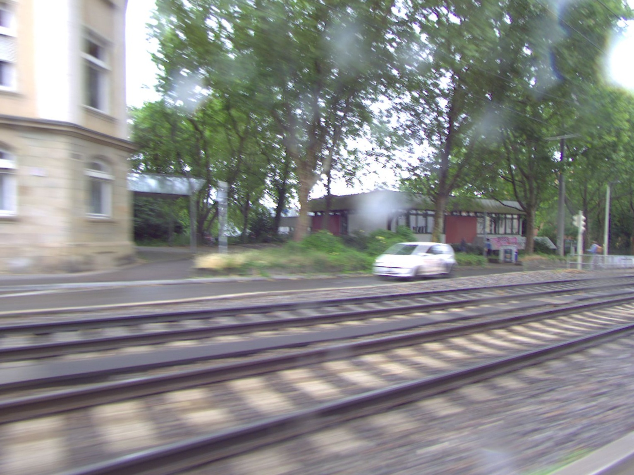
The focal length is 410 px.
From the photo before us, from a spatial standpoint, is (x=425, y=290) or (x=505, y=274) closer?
(x=425, y=290)

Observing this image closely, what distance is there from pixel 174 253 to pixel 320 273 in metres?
8.44

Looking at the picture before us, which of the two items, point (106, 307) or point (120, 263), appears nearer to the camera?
point (106, 307)

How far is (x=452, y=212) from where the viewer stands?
39671 mm

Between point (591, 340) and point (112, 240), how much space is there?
49.8 feet

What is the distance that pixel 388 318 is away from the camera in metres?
8.34

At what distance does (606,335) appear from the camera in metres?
7.30

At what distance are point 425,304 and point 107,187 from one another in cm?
1256

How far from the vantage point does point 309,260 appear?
56.3 feet

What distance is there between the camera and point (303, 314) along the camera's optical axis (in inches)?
339

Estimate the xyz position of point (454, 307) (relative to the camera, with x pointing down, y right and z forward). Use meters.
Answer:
(1.64, 3.34, 10.06)

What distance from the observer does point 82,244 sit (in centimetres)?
1395

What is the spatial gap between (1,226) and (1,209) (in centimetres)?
85

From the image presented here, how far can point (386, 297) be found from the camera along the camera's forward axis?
10.9m

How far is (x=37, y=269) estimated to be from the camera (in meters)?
12.8

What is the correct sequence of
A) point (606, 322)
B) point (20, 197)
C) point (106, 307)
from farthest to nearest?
point (20, 197) → point (606, 322) → point (106, 307)

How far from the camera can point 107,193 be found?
1538cm

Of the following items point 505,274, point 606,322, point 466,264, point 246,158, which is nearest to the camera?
point 606,322

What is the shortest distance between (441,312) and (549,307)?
10.5 feet

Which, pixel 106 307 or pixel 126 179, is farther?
pixel 126 179

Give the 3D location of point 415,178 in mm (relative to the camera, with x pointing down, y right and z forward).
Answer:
(-4215, 7260, 30506)

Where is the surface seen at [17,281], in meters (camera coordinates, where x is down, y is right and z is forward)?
(1.20, -8.60, 11.33)

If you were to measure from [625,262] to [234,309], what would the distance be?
3061cm
